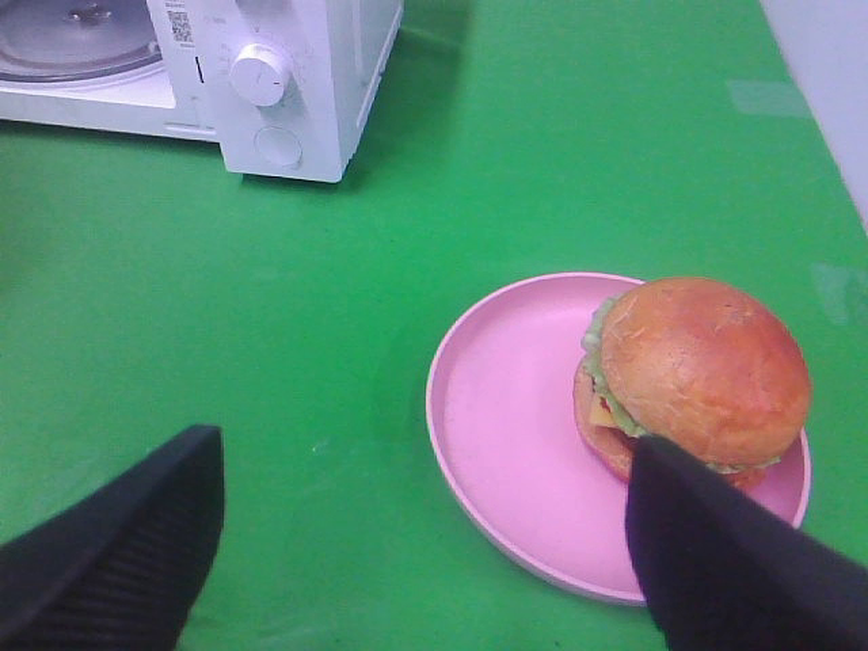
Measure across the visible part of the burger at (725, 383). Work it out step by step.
Real span ≈ 11.2 cm
Opposite edges: (576, 373), (810, 390)
Span in pixels = √((810 − 576)² + (390 − 373)²) = 235 px
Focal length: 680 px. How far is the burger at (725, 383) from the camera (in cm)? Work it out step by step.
Distance from the camera = focal length × real span ÷ span in pixels = 680 × 11.2 ÷ 235 = 32.4 cm
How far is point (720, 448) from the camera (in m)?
0.307
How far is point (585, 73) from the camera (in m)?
0.648
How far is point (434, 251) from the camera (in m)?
0.494
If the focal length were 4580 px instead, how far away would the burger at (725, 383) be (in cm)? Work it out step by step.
Distance from the camera = focal length × real span ÷ span in pixels = 4580 × 11.2 ÷ 235 = 218.3 cm
